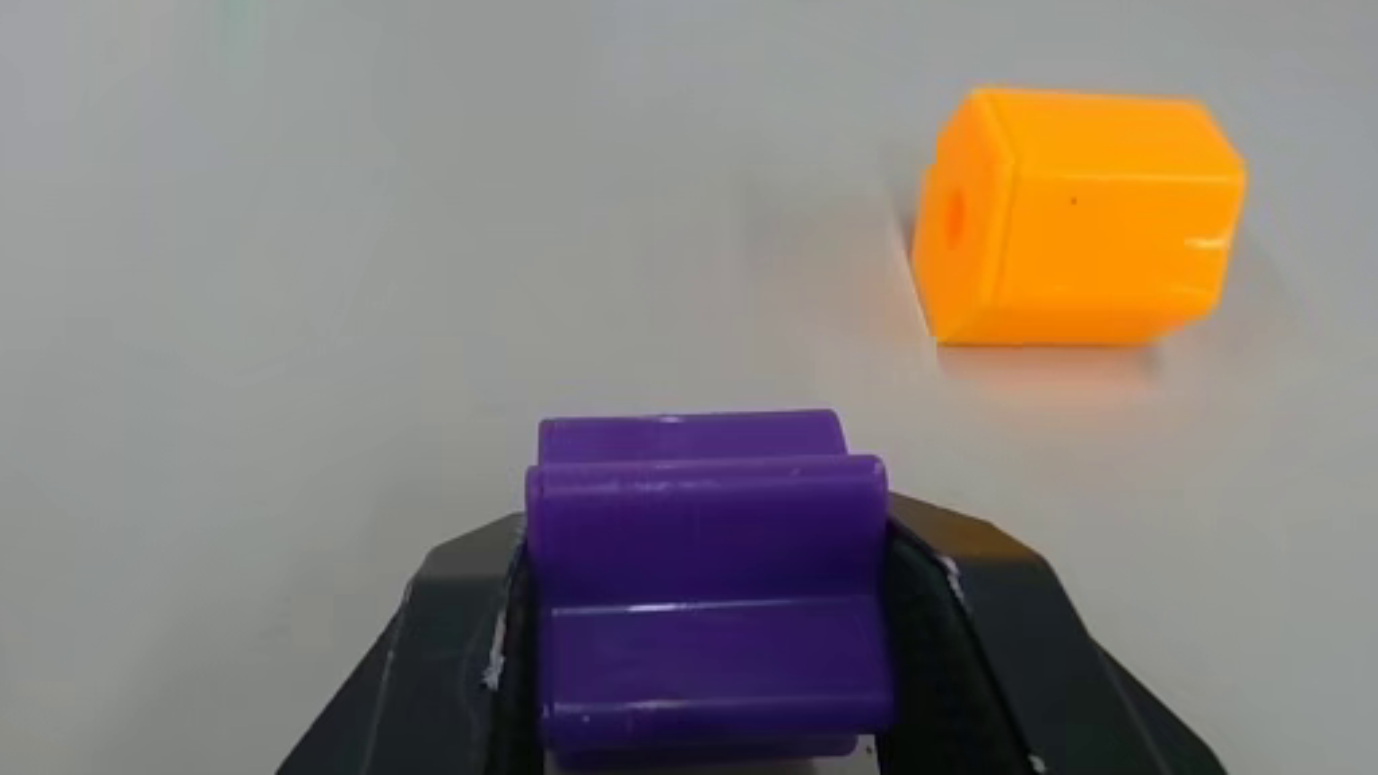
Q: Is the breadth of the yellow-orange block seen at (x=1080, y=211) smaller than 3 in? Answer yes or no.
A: yes
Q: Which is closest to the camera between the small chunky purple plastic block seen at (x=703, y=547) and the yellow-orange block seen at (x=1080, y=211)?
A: small chunky purple plastic block
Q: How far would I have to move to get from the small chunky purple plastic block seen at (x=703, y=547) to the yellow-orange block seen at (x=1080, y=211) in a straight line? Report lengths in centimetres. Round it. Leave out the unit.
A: 7
